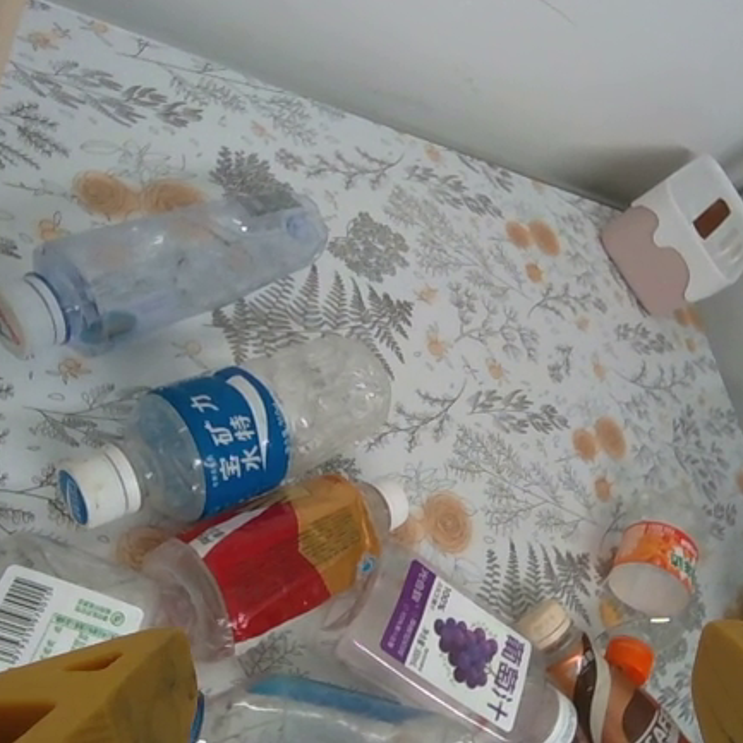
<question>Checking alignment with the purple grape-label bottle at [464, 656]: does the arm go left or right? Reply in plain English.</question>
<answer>For alignment with the purple grape-label bottle at [464, 656], the direction of travel is right.</answer>
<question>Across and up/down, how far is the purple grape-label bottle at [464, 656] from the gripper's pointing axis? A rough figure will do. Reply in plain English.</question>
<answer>The alignment correction needed for the purple grape-label bottle at [464, 656] in the end effector's frame is 1 centimetre right and 20 centimetres down.</answer>
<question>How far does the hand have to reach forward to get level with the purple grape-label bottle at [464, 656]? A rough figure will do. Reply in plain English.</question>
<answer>In the pointing direction, the distance still to close between the jaws and the purple grape-label bottle at [464, 656] is 20 centimetres.</answer>
